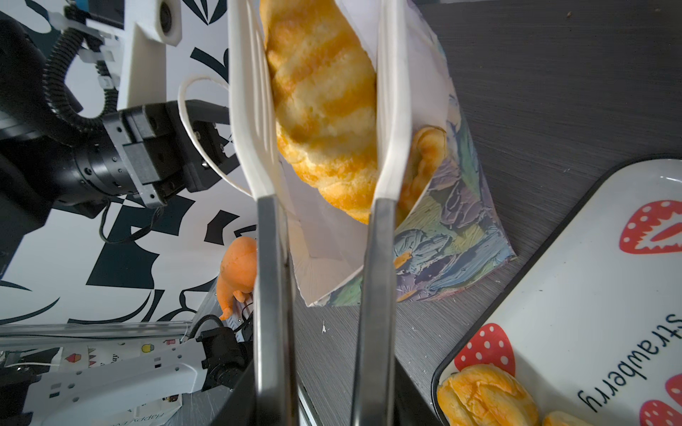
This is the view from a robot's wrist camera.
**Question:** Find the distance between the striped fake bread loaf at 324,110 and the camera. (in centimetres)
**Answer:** 10.3 centimetres

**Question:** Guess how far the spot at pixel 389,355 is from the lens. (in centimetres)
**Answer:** 5.8 centimetres

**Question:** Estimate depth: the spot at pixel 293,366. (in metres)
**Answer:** 0.069 metres

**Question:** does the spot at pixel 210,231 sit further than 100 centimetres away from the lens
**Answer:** No

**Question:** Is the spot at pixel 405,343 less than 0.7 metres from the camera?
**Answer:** Yes

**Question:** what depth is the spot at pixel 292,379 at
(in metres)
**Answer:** 0.067 metres

